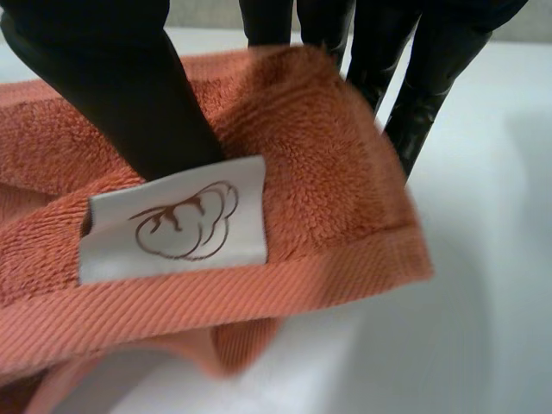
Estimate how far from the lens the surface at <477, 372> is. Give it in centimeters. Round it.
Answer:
approximately 13 cm
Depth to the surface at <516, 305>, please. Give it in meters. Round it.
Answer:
approximately 0.15 m
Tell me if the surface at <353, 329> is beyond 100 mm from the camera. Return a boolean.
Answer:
true
